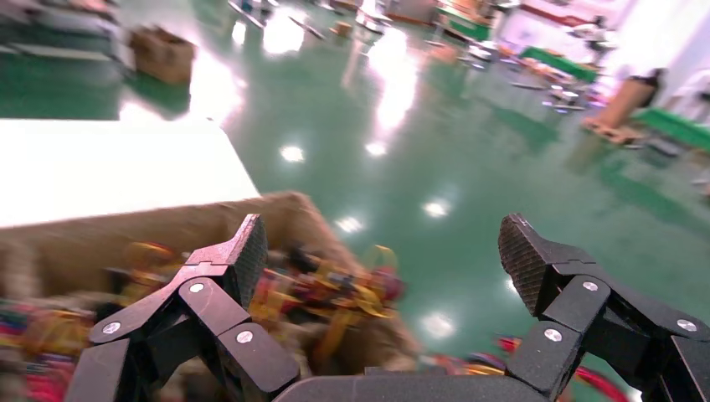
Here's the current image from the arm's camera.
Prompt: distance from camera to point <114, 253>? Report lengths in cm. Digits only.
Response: 37.9

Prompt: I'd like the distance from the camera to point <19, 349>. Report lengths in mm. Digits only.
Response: 262

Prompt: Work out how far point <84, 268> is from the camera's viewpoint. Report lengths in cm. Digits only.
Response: 37.1

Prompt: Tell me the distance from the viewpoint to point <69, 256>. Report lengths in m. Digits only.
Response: 0.356

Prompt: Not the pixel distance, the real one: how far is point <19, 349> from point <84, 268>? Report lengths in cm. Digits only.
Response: 12.1

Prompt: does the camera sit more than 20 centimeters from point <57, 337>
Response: Yep.

